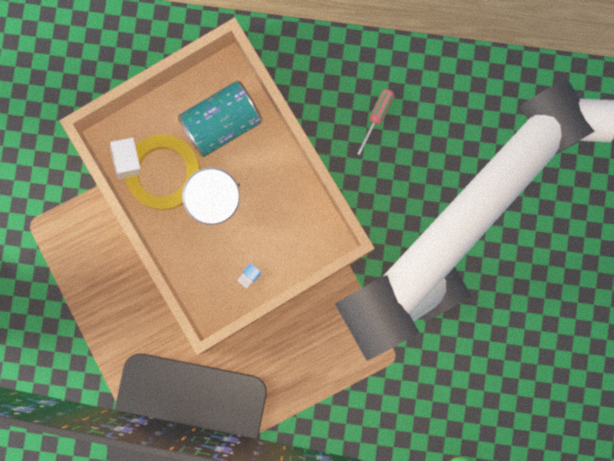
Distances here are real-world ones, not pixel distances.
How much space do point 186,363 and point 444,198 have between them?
465 millimetres

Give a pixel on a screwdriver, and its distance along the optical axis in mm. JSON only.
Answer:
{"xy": [379, 112], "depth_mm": 1742}

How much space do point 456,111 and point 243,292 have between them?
42.8cm

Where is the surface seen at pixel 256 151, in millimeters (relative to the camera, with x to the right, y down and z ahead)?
(-77, -121, 1755)

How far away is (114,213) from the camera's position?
65.96 inches

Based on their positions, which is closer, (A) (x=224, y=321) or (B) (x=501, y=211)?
(B) (x=501, y=211)

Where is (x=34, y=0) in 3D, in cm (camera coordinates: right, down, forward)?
(-42.3, -35.7, 178.0)

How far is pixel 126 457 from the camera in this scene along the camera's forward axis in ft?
5.609

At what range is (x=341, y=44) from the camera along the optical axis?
177.2 cm

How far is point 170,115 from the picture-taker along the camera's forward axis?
1760mm

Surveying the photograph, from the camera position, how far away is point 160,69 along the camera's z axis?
5.555ft

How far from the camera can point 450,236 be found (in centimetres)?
141.4

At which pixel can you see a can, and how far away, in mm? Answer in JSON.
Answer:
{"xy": [211, 196], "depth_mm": 1677}

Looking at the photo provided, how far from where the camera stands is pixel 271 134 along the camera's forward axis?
1.757 m

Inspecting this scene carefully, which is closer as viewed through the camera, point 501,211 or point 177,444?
point 177,444

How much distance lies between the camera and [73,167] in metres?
1.758

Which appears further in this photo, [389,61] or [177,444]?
[389,61]

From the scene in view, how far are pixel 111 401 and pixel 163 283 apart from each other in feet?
0.683

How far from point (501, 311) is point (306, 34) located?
0.519 metres
